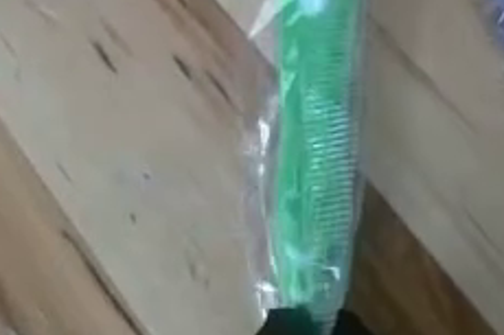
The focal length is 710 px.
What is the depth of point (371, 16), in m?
0.113
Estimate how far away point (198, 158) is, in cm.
11.6
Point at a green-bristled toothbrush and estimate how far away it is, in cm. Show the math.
Pixel: (303, 149)
Endpoints: (278, 79), (357, 81)
Size in pixels = √((357 − 278)² + (81 − 79)²) = 79 px
Physical size ≈ 1.2 cm
Depth = focal length × physical size / size in pixels = 710 × 1.2 / 79 = 10.8 cm
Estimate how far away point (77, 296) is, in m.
0.117
